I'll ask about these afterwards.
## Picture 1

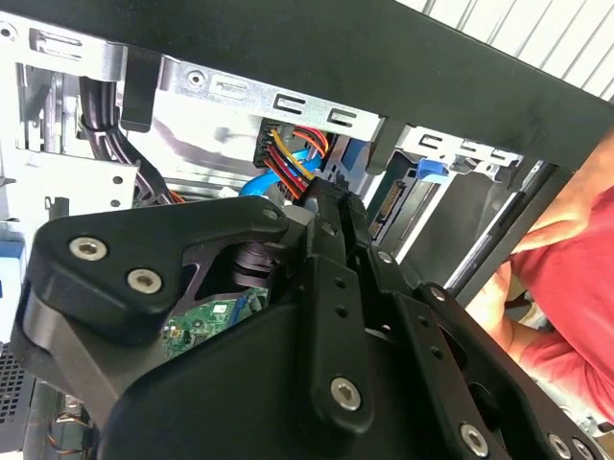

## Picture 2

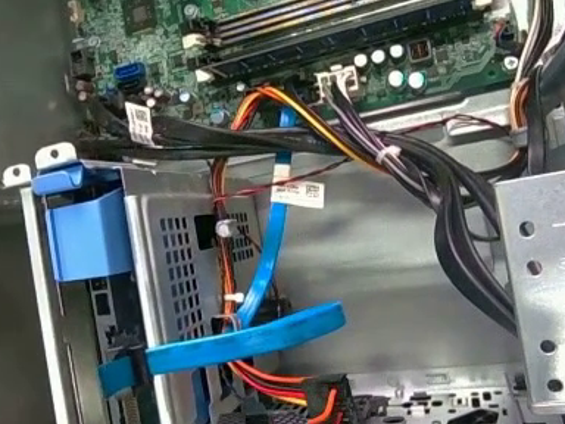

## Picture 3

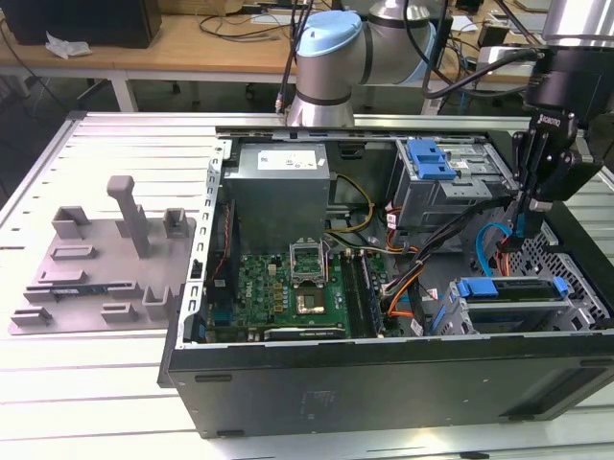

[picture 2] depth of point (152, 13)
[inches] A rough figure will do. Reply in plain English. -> Point (152, 13) appears at a camera distance of 13 inches.
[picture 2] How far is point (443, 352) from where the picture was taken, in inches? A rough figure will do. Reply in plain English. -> The depth of point (443, 352) is 13 inches.
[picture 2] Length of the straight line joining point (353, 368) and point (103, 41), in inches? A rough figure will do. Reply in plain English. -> The 3D distance between point (353, 368) and point (103, 41) comes to 10 inches.
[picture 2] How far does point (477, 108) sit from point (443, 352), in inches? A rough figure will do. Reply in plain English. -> A straight line from point (443, 352) to point (477, 108) would be 5 inches long.
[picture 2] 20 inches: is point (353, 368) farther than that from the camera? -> no
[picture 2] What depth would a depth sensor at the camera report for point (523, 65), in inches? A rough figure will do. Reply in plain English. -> Seen from the camera, point (523, 65) lies at a depth of 11 inches.
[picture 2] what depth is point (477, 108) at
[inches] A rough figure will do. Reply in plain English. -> Point (477, 108) lies at roughly 12 inches from the camera.
